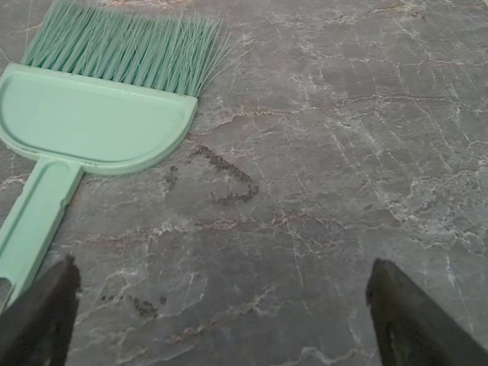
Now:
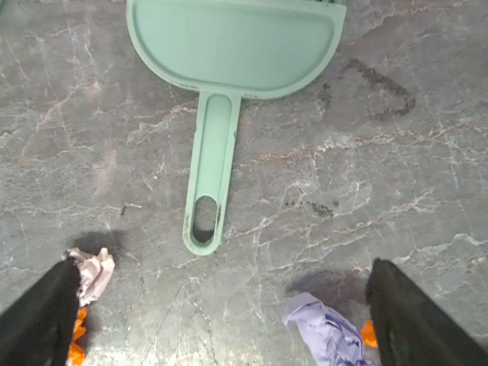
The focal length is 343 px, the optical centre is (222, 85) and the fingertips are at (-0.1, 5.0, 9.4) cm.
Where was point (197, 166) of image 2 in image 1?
[4, 239]
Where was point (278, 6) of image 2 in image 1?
[137, 93]
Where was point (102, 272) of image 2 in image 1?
out of view
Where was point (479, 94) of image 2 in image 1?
[318, 186]
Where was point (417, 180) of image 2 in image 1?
[258, 273]
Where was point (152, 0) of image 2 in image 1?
[24, 79]
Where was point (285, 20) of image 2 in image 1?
[141, 104]
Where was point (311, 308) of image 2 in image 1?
out of view
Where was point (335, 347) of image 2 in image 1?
out of view
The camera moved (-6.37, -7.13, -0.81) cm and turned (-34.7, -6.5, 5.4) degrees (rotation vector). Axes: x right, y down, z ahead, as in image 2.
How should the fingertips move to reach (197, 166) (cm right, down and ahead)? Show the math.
Match in image 1: (4, 239)
Lens distortion: small
Without the rotation = (4, 239) rotated by (34.7, 6.5, -5.4) degrees = (75, 34)
Shift in y = 34 − 166 = -132 px
Pixels from centre = 34 − 85 = -51 px
Depth = (focal length × move down − pixels from centre × move ahead) ÷ shift = (343 × (-7.13) − (-51) × (-0.81)) ÷ (-132) = (-2445.59 − 41.31) ÷ (-132) = -2486.9 ÷ (-132) = 18.8 cm
Right of the camera ≈ -1.4 cm
Down from the camera ≈ 4.2 cm
Offset = (right, down, depth) − fingertips = (-1.4, 4.2, 18.8) − (-0.1, 5.0, 9.4) = (-1.3, -0.8, 9.4) cm
Is that point where the fingertips would close? no
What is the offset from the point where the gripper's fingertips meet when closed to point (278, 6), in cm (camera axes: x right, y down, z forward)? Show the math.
Match in image 1: (137, 93)
Lens distortion: small
Without the rotation = (137, 93) rotated by (34.7, 6.5, -5.4) degrees = (157, -130)
Shift in y = -130 − 6 = -136 px
Pixels from centre = -130 − 85 = -215 px
Depth = (focal length × move down − pixels from centre × move ahead) ÷ shift = (343 × (-7.13) − (-215) × (-0.81)) ÷ (-136) = (-2445.59 − 174.15) ÷ (-136) = -2619.74 ÷ (-136) = 19.3 cm
Right of the camera ≈ 3.1 cm
Down from the camera ≈ -4.2 cm
Offset = (right, down, depth) − fingertips = (3.1, -4.2, 19.3) − (-0.1, 5.0, 9.4) = (3.2, -9.2, 9.9) cm
Is that point where the fingertips would close? no
